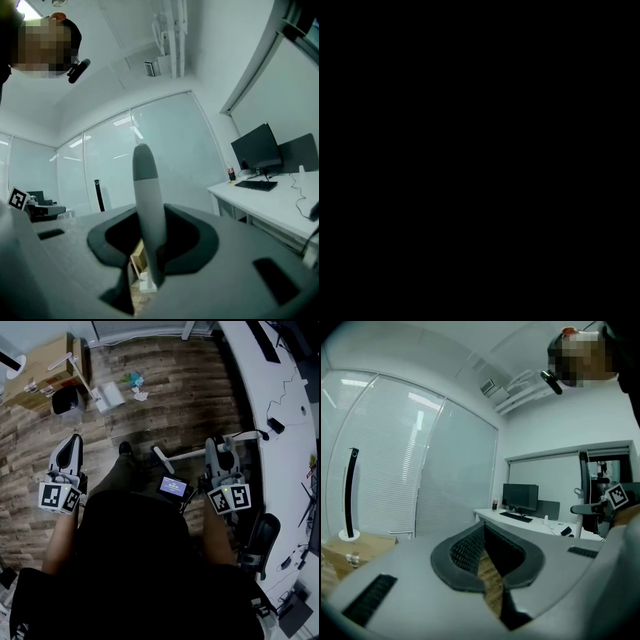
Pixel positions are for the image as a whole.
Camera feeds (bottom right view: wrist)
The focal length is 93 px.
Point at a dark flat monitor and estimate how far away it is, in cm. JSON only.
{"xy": [520, 496], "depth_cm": 132.4}
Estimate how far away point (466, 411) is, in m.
1.352
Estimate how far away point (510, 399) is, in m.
1.443
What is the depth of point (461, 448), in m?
1.304
